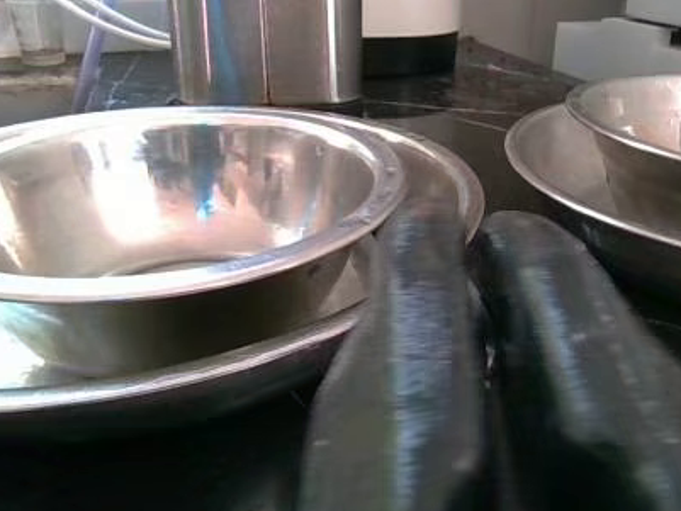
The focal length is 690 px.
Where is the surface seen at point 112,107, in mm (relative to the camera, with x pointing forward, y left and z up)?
(429, 142, 93)

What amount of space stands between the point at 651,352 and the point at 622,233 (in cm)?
13.2

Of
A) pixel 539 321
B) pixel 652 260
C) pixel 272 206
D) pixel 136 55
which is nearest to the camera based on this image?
pixel 539 321

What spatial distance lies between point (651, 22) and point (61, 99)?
0.440 metres

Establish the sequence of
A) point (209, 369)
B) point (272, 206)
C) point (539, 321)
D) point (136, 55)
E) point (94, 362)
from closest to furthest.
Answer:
point (539, 321), point (209, 369), point (94, 362), point (272, 206), point (136, 55)

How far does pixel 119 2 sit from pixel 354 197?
1.386 feet

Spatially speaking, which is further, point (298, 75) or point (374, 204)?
point (298, 75)

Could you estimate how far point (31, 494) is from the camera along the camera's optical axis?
143 millimetres

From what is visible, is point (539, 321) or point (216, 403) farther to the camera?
point (216, 403)

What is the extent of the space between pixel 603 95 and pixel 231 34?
8.03 inches

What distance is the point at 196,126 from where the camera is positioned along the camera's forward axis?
0.221 meters

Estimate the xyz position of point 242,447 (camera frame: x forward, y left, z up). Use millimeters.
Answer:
(151, 21, -41)

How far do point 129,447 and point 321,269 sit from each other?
0.181 ft

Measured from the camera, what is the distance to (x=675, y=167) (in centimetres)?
18.6

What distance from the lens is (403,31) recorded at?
0.485m

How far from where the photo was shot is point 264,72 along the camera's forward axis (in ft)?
1.215

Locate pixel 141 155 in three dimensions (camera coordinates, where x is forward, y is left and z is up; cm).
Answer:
(21.8, 6.3, 3.2)

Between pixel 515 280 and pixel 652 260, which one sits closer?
pixel 515 280

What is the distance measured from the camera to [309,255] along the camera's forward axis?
0.140 meters

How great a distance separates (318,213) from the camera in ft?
0.683

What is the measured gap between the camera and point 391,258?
0.260 feet

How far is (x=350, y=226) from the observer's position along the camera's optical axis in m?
0.151

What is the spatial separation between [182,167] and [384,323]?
0.166 meters
